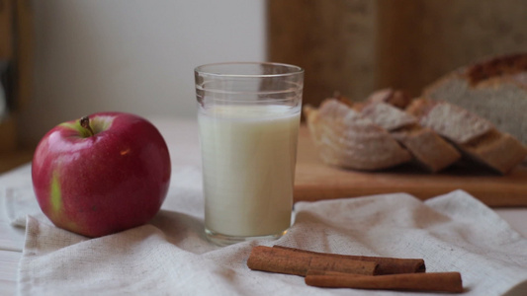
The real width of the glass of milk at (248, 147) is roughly 5.6 centimetres.
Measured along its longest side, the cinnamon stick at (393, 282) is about 8.0 centimetres.
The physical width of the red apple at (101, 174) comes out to 8.2 centimetres.
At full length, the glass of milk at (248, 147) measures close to 10.5 centimetres.
